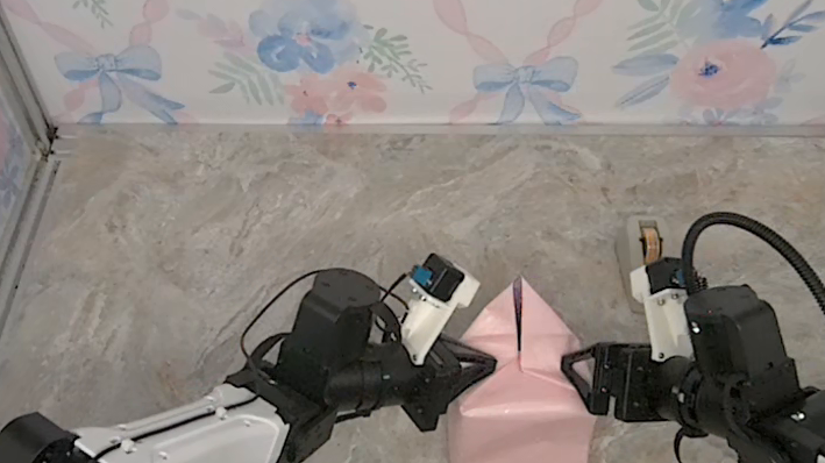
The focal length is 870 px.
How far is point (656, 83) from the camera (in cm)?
123.6
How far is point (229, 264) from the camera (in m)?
1.096
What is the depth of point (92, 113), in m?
1.263
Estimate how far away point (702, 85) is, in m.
1.237
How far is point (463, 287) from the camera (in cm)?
77.4
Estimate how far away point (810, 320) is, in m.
1.056
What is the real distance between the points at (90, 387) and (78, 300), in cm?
12.7
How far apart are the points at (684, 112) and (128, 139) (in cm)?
81.0
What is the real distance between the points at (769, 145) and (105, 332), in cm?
93.6
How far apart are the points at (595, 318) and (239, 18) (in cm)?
60.2
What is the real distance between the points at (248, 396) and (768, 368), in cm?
39.7
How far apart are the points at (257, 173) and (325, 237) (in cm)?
15.1
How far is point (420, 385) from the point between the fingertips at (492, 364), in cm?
10.4
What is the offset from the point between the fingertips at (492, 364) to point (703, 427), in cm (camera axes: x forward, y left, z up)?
-12.1, -16.5, -3.3
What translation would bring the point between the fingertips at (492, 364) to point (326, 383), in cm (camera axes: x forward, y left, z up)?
-14.9, 14.9, 1.0
